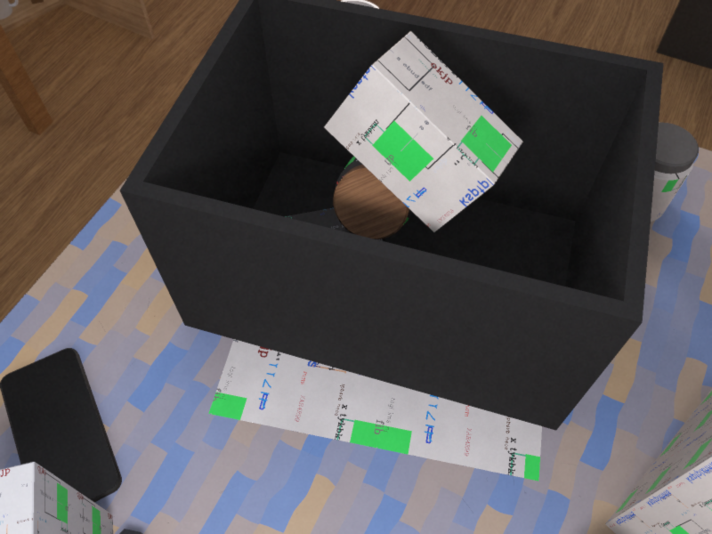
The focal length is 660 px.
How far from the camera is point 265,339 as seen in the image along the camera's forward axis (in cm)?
64.5

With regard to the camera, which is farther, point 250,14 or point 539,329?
point 250,14

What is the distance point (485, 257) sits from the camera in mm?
718

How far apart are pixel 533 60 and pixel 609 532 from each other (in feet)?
1.371

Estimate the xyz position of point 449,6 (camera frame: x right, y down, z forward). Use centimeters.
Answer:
(31.3, -87.6, 222.2)

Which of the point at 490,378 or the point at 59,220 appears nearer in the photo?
the point at 490,378

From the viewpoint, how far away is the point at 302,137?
765mm

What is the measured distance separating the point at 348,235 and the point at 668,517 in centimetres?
31.3

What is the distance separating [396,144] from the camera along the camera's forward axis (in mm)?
507

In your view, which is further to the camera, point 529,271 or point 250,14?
point 529,271

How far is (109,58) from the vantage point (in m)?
2.088

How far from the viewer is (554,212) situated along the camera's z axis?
29.24 inches

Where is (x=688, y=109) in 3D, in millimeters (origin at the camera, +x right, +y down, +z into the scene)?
(989, -467, 1965)

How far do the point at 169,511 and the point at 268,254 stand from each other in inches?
10.10

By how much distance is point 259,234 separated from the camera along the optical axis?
0.484m

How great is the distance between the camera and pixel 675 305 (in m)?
0.690

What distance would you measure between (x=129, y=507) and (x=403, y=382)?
0.887 feet

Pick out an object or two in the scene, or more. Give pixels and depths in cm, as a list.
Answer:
- phone (60, 424): 61.4 cm
- box (424, 133): 48.8 cm
